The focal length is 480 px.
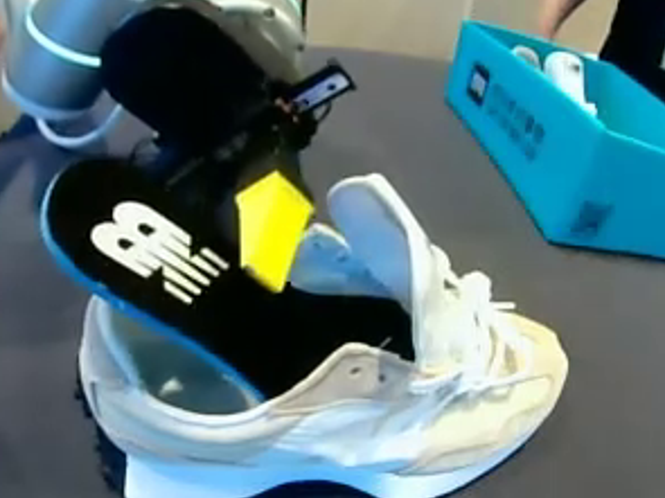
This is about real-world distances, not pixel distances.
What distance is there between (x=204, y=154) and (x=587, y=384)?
0.32 meters

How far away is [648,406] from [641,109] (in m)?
0.53

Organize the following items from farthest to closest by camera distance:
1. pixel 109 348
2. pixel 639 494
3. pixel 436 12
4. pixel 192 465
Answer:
pixel 436 12
pixel 639 494
pixel 192 465
pixel 109 348

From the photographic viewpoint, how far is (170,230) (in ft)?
0.52

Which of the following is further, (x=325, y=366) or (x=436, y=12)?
(x=436, y=12)

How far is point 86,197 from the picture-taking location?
0.14 meters

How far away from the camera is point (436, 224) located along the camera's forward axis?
0.45 metres

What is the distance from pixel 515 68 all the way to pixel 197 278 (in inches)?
19.96

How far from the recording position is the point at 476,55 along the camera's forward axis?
2.014 feet

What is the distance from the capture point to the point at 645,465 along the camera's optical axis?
0.28 meters

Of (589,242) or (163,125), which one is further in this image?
(589,242)

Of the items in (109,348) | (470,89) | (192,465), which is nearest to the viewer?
(109,348)

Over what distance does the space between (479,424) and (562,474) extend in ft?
0.34

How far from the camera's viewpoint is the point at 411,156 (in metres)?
0.55

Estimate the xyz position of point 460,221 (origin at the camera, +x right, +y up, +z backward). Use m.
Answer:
(0.127, 0.031, -0.464)

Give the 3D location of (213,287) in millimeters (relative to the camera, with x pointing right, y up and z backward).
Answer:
(-42, -13, -164)

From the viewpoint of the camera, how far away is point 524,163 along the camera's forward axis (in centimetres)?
51.5

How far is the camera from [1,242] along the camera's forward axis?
37.5cm

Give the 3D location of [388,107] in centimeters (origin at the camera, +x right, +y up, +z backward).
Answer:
(8.2, 20.7, -66.3)

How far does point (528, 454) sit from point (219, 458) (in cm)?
20.5

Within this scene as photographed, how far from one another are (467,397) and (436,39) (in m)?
1.74

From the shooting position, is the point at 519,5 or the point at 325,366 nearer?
the point at 325,366

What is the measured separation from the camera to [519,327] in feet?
0.90
